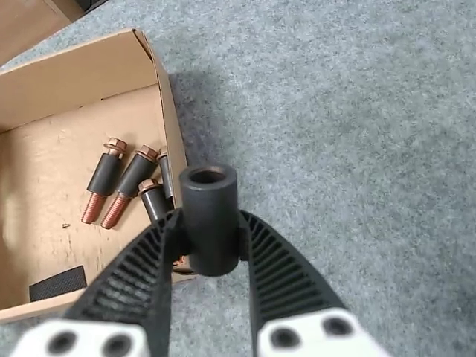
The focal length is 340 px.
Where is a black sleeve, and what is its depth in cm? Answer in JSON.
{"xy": [210, 216], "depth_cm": 11.6}
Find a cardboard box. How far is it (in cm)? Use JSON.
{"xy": [90, 67], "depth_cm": 28.9}
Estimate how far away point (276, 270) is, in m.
0.102
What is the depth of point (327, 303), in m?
0.088
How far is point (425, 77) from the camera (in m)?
0.264
